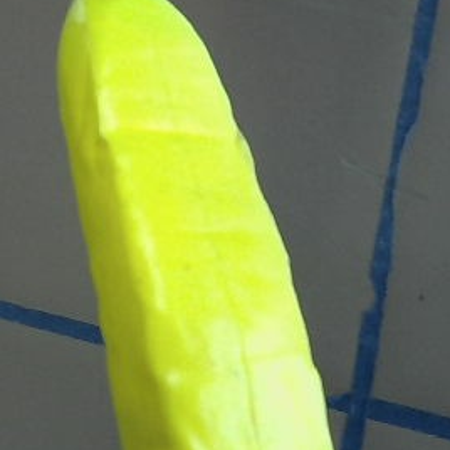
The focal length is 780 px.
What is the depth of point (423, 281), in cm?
38.2
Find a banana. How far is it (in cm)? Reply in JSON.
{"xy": [217, 393], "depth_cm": 13.2}
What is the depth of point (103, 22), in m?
0.165
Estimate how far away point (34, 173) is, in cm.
46.8
